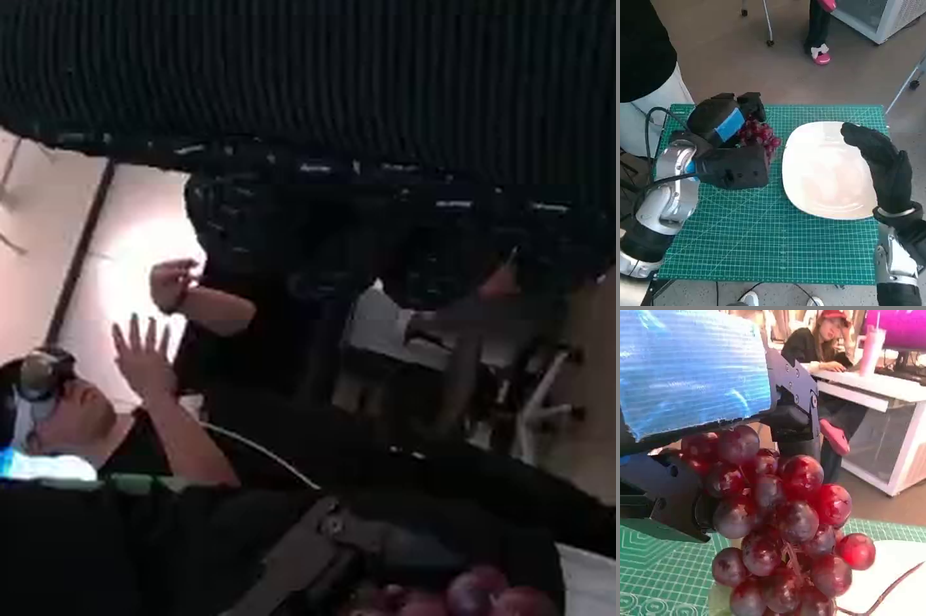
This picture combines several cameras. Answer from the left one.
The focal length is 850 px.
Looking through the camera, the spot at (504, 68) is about 76 mm away.
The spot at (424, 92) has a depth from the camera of 80 mm.
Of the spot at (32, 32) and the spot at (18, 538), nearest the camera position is the spot at (32, 32).
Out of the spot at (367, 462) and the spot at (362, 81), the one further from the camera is the spot at (367, 462).
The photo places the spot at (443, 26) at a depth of 78 mm.
